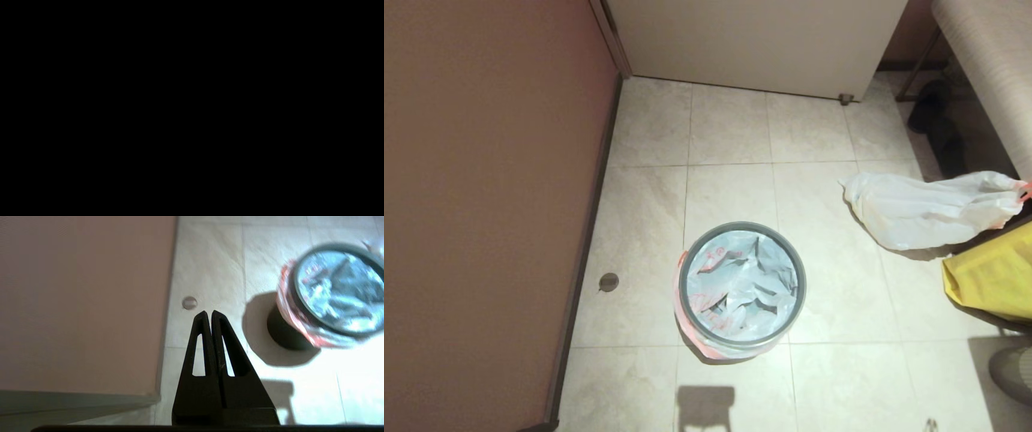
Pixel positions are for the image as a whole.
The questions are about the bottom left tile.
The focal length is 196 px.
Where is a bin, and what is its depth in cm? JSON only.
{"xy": [285, 334], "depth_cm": 61.8}
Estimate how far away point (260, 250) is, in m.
0.856
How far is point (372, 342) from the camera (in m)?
0.693
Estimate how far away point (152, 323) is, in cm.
56.2
